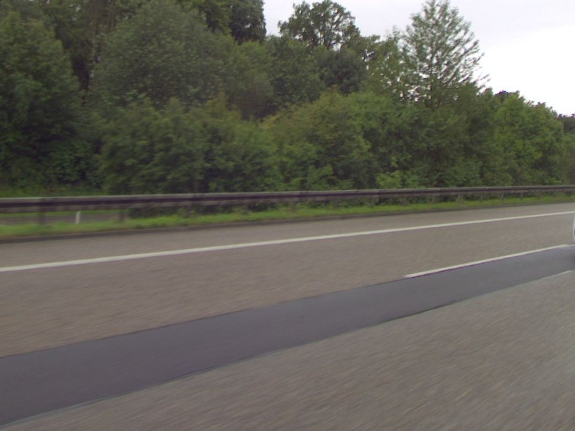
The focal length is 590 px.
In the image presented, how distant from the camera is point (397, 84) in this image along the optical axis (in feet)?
103

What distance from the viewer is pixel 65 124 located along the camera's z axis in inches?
1265

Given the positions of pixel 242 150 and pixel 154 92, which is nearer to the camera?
pixel 242 150

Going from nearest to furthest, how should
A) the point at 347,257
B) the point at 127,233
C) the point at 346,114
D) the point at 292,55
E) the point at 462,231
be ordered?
the point at 347,257 < the point at 127,233 < the point at 462,231 < the point at 346,114 < the point at 292,55

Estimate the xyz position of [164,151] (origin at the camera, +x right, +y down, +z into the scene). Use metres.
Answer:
(-3.82, -1.89, 17.95)

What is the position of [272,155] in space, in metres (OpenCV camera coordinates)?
(-0.60, -2.18, 21.99)

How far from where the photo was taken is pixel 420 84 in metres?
31.4

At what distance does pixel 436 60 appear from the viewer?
1200 inches

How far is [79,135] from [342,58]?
90.2 feet

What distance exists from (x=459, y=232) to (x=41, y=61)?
79.0 feet

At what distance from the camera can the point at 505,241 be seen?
13169 mm

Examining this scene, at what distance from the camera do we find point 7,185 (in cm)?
2985

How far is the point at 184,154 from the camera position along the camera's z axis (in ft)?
61.0

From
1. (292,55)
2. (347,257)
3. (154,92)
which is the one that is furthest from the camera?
(292,55)

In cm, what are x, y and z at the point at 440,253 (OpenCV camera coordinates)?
(271, 64, 1099)

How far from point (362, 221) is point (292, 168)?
19.6ft

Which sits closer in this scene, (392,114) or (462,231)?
(462,231)

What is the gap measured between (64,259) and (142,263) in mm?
1348

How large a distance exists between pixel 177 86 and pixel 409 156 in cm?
1491

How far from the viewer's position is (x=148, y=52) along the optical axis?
117 ft

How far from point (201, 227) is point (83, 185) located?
69.9 feet

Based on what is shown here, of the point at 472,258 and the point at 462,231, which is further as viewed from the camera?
the point at 462,231

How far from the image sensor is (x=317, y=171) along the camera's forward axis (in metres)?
22.2
